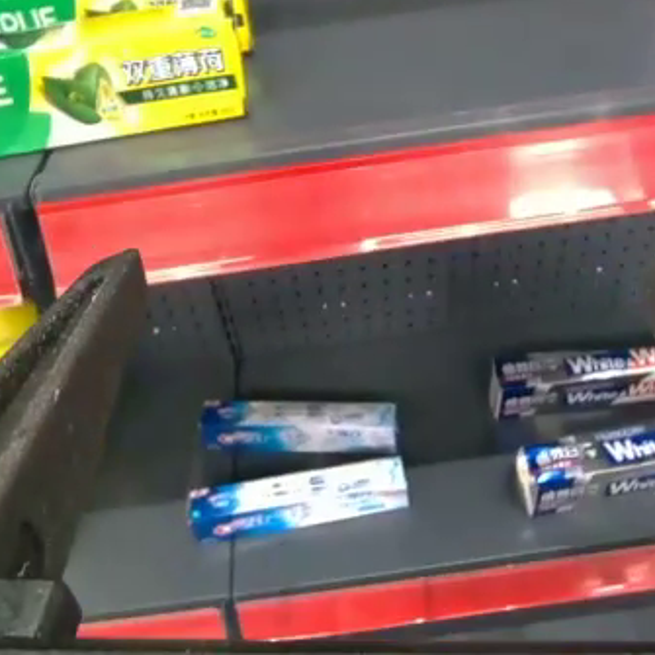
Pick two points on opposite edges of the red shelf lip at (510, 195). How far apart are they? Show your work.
Actual size ~ 4.0 cm
Edges: (502, 136), (515, 229)
Size in the image = sqrt((515 - 502)**2 + (229 - 136)**2) = 94 px
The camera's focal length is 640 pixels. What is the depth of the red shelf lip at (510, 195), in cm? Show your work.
Depth = focal length * actual size / size in the image = 640 * 4.0 / 94 = 27.2 cm
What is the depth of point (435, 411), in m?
0.649
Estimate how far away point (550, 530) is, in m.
0.553
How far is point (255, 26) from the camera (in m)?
0.373
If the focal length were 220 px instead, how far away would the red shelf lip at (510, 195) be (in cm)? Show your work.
Depth = focal length * actual size / size in the image = 220 * 4.0 / 94 = 9.4 cm
